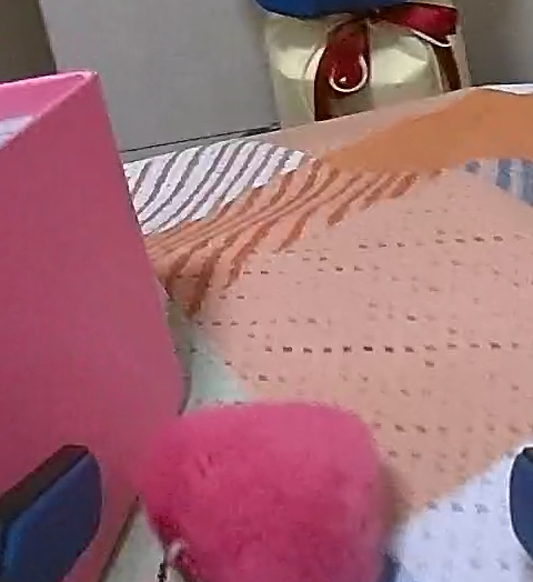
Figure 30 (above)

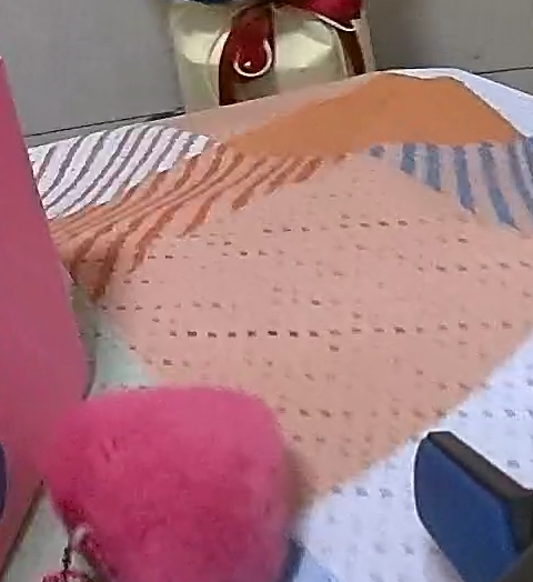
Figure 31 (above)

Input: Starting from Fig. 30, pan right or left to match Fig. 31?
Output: right
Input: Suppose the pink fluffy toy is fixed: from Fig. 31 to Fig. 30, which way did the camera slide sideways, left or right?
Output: left
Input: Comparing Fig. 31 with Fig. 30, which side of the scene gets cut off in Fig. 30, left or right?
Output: right
